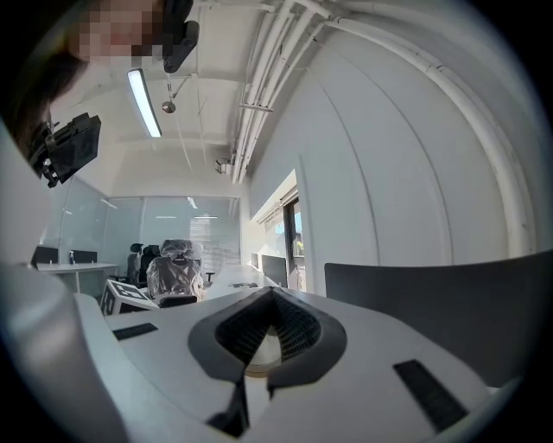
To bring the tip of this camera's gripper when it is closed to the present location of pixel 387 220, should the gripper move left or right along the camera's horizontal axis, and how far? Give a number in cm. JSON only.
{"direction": "right", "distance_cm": 48.5}

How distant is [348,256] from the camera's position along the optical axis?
2.089ft

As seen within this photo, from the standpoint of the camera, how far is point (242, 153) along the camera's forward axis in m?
2.335

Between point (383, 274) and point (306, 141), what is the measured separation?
43.29 inches

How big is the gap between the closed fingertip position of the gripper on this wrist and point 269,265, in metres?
1.227

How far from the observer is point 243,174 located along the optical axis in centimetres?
289.4

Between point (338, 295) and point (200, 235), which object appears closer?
point (338, 295)

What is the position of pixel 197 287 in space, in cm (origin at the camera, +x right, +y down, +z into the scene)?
(-86.3, 72.7, 125.3)

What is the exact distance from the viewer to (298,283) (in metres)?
1.709

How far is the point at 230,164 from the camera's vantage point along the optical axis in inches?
112.61

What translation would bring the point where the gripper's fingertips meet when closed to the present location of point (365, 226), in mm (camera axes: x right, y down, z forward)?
(442, -37, 441)

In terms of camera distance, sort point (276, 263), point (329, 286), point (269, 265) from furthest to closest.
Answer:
point (269, 265) → point (276, 263) → point (329, 286)

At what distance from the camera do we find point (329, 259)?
0.766 metres

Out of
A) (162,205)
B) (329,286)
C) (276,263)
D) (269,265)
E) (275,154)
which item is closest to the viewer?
(329,286)

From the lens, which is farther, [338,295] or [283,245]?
[283,245]

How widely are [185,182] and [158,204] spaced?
83.7 cm

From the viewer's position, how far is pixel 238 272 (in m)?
1.769

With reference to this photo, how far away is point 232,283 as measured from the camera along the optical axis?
1206 millimetres

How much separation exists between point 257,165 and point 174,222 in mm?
2268

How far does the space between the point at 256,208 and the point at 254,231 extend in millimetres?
722

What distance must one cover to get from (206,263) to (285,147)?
2728 mm

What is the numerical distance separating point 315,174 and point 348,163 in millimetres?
292

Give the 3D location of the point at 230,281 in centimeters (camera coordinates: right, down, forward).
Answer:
(-46.6, 62.1, 127.4)

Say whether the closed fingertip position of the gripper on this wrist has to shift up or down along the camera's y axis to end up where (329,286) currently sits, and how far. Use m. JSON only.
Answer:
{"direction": "down", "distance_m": 0.187}

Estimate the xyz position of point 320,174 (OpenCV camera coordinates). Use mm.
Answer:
(321, -341, 858)

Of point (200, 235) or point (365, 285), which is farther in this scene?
point (200, 235)

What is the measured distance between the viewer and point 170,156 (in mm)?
2629
